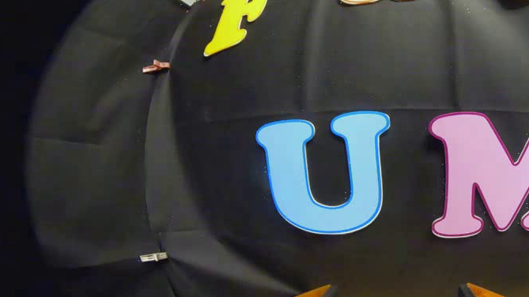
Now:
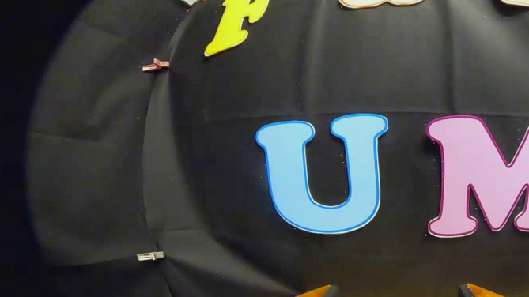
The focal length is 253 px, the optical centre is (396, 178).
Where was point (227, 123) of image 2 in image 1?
[227, 123]
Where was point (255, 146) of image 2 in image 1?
[256, 146]
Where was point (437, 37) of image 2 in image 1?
[439, 32]
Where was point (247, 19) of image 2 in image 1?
[246, 18]
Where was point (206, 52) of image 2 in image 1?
[206, 52]
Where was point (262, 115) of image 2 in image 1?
[262, 114]
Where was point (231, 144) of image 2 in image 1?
[231, 145]
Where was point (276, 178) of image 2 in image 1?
[277, 178]
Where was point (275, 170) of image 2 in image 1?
[276, 170]
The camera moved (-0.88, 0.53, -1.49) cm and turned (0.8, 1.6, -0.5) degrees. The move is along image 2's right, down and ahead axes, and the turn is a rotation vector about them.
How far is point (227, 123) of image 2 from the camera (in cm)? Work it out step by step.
In image 1: (227, 123)
Lens distortion: too large to triangulate
Depth by eye ≈ 56.9 cm
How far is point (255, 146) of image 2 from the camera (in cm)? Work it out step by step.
In image 1: (256, 146)
Lens distortion: too large to triangulate
Depth by eye ≈ 56.5 cm
